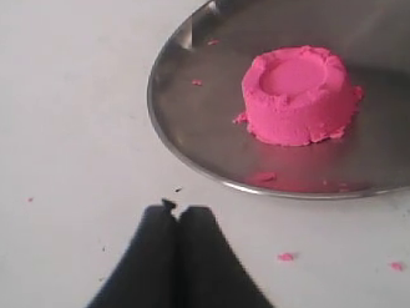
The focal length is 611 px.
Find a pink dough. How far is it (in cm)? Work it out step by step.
Position in the image: (301, 92)
Edges: (241, 88), (357, 105)
Size in pixels = sqrt((357 - 241)**2 + (105 - 88)**2) = 117 px
True size ~ 6.8 cm
Distance = focal length * true size / size in pixels = 611 * 6.8 / 117 = 35.5 cm
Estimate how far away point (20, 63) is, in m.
0.566
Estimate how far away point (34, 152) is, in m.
0.440
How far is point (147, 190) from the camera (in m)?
0.367
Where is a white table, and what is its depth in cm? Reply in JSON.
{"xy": [337, 269], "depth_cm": 28.3}
